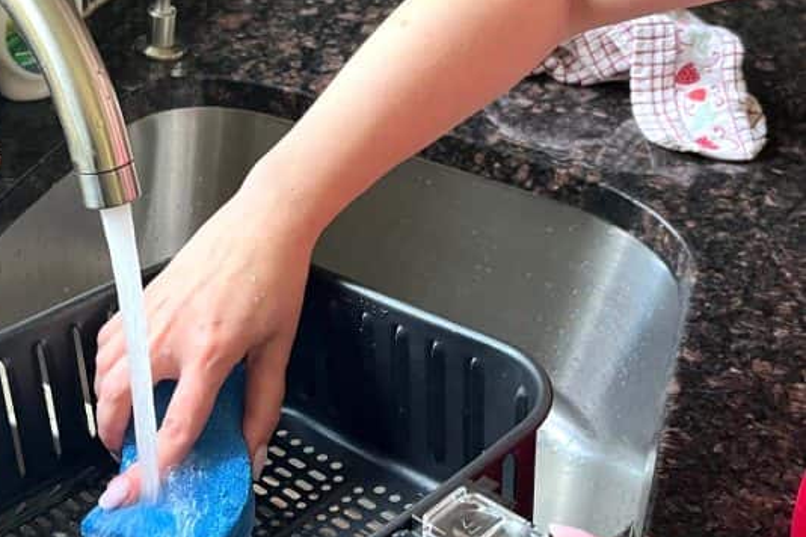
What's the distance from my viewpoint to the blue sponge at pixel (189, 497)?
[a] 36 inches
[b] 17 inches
a
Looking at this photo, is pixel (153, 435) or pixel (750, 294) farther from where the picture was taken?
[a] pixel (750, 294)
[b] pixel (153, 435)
a
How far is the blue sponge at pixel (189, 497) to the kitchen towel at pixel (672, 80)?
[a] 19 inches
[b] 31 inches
a
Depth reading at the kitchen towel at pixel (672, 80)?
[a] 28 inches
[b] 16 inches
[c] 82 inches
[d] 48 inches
d
